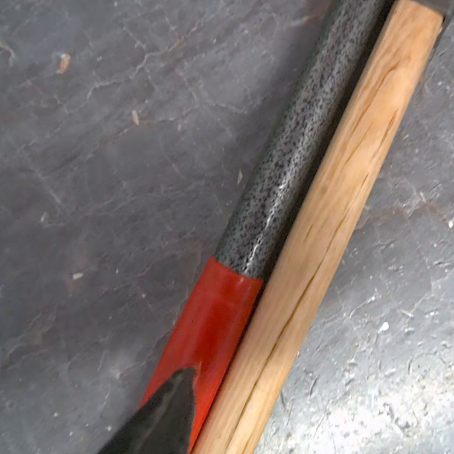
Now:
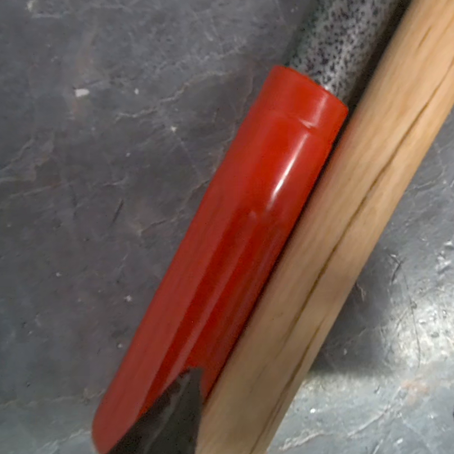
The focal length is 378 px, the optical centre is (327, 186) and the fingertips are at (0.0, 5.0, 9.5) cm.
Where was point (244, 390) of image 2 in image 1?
out of view
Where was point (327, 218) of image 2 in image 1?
[249, 362]
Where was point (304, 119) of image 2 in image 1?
[229, 298]
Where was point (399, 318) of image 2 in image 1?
[318, 424]
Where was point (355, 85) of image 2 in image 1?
[266, 266]
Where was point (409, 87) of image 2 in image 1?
[301, 266]
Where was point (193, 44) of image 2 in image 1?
[157, 234]
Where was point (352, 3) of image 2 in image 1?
[258, 218]
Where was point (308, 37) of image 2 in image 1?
[230, 241]
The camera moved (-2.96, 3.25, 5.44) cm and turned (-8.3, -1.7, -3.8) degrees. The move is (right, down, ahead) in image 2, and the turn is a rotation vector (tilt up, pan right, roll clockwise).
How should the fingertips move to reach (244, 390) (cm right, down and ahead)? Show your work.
Same point in image 1: out of view, so can't triangulate
Depth ≈ 10.3 cm
Right of the camera ≈ -2.3 cm
Down from the camera ≈ 5.2 cm
Offset = (right, down, depth) - fingertips = (-2.3, 5.2, 10.3) - (0.0, 5.0, 9.5) = (-2.3, 0.2, 0.8) cm
Would the fingertips close on that exact spot? maybe
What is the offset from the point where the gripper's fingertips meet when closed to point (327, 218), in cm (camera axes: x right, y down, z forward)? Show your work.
Same point in image 1: (249, 362)
Lens distortion: small, but non-square pixels can throw off triangulation
Depth ≈ 10.5 cm
Right of the camera = (x - centre x) · depth / focal length = (327 - 327) · 10.5 / 378 = 0.0 cm
Down from the camera = (y - centre y) · depth / focal length = (218 - 186) · 10.5 / 378 = 0.9 cm
Offset = (right, down, depth) - fingertips = (0.0, 0.9, 10.5) - (0.0, 5.0, 9.5) = (0.0, -4.1, 1.0) cm
Would the fingertips close on that exact spot? no
